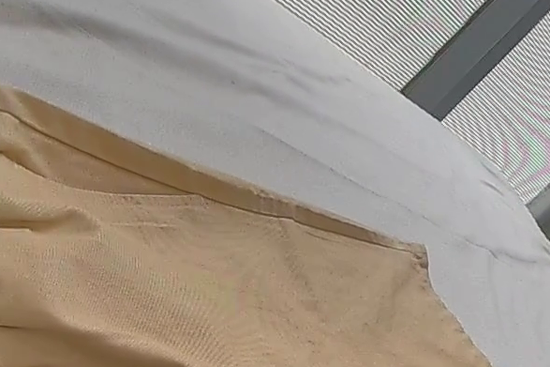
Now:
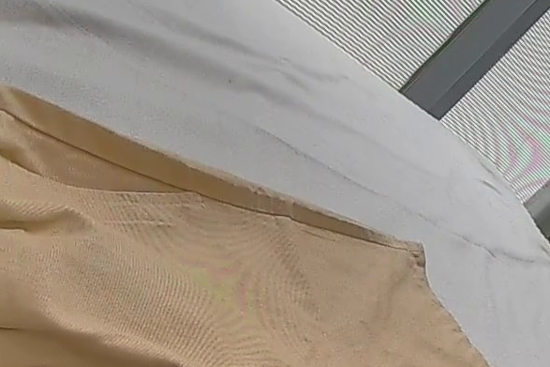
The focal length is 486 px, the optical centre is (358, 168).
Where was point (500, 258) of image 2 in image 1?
[503, 259]
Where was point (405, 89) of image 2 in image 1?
[407, 91]
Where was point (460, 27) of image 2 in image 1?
[461, 28]
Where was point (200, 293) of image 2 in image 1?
[205, 295]
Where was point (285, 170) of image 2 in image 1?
[288, 172]
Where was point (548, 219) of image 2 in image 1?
out of view
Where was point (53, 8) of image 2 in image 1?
[56, 11]
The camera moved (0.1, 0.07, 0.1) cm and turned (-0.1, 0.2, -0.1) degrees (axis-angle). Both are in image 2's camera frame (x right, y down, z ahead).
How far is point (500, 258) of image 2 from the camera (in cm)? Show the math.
Match in image 1: (503, 259)
Lens distortion: small
Without the rotation = (503, 259) rotated by (0.1, -0.2, 0.1) degrees = (501, 258)
Disparity in x = 501 - 500 = 1 px, too small to triangulate
Estimated depth: about 82.4 cm
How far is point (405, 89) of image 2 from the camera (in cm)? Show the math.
Match in image 1: (407, 91)
Lens distortion: small
Without the rotation = (407, 91) rotated by (0.1, -0.2, 0.1) degrees = (405, 90)
Disparity in y = 90 - 89 = 1 px, too small to triangulate
Estimated depth: about 157.2 cm
